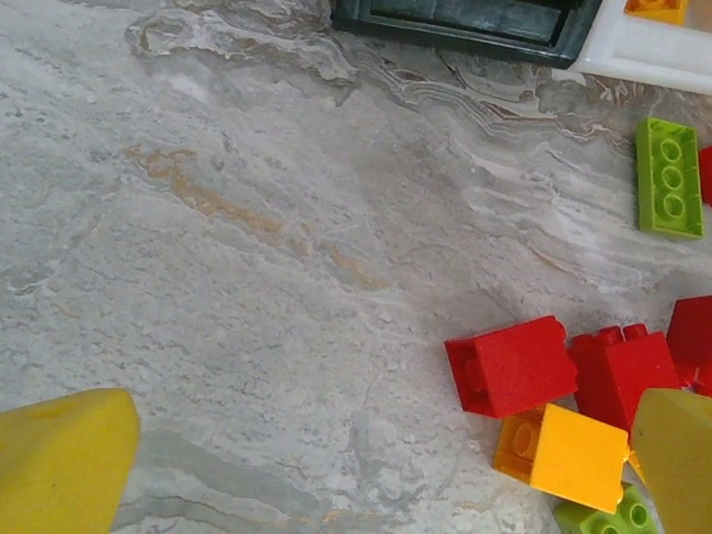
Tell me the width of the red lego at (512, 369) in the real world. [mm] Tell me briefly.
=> Approximately 32 mm.
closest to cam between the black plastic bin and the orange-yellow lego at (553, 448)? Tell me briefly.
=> The orange-yellow lego, it seems.
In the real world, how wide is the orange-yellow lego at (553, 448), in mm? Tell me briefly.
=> The orange-yellow lego at (553, 448): about 31 mm.
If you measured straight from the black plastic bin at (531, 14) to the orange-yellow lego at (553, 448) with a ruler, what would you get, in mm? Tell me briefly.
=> Somewhere around 188 mm.
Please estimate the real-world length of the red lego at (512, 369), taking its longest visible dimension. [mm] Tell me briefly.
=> My estimate is 49 mm.
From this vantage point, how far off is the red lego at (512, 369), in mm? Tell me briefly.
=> Looks like 194 mm.
